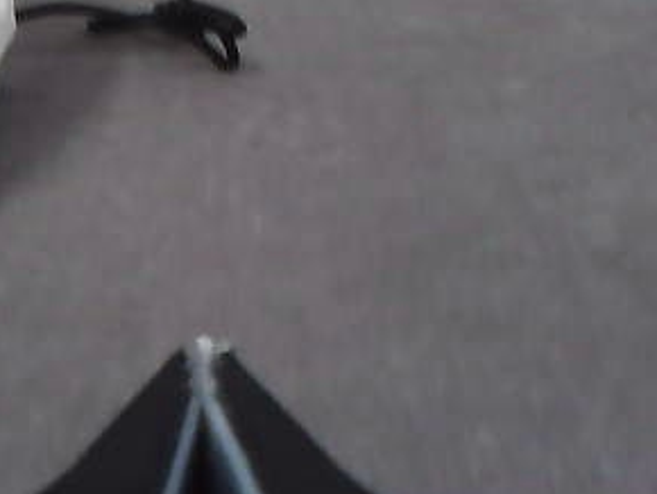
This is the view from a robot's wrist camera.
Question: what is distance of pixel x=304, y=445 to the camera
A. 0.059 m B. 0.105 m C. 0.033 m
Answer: B. 0.105 m

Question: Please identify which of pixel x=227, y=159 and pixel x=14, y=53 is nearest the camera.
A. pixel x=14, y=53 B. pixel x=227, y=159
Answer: B. pixel x=227, y=159

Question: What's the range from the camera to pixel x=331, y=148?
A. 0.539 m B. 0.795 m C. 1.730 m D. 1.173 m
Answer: A. 0.539 m

